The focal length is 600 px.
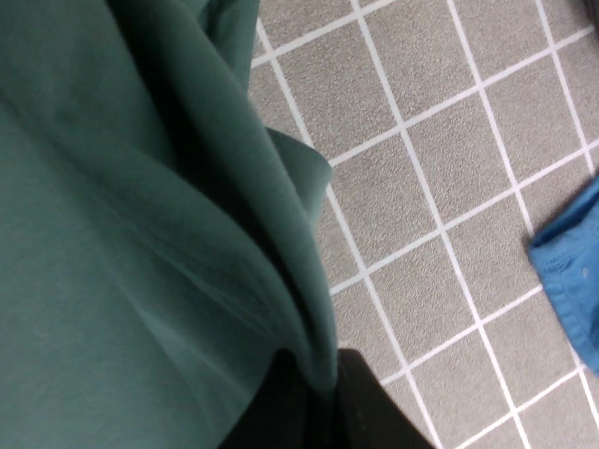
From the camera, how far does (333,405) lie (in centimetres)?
9.7

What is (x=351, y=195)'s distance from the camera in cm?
24.9

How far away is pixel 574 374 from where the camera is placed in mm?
293

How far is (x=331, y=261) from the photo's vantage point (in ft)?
0.819

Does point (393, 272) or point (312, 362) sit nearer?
point (312, 362)

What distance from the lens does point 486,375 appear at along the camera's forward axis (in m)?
0.278

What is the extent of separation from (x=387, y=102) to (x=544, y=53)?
8.0 cm

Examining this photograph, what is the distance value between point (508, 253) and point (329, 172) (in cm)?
9.5

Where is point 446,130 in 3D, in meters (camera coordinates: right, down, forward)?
(0.063, -0.040, 0.259)

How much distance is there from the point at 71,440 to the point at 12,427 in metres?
0.020

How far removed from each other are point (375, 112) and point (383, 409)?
0.177m

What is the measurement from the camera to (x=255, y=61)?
0.761 feet

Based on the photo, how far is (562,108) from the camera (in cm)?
27.5

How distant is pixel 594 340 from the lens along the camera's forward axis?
288 mm

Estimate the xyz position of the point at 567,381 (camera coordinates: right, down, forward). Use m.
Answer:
(0.131, 0.077, 0.292)

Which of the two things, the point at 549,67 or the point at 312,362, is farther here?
the point at 549,67

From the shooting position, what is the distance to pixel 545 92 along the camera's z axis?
10.71 inches

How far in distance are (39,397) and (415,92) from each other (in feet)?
0.606

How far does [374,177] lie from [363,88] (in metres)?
0.037

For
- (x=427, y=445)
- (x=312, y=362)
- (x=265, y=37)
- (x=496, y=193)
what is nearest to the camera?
(x=427, y=445)

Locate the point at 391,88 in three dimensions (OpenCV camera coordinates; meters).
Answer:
(0.038, -0.056, 0.250)

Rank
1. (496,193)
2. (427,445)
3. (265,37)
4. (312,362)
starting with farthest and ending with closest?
(496,193)
(265,37)
(312,362)
(427,445)

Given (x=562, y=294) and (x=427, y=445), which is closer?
(x=427, y=445)
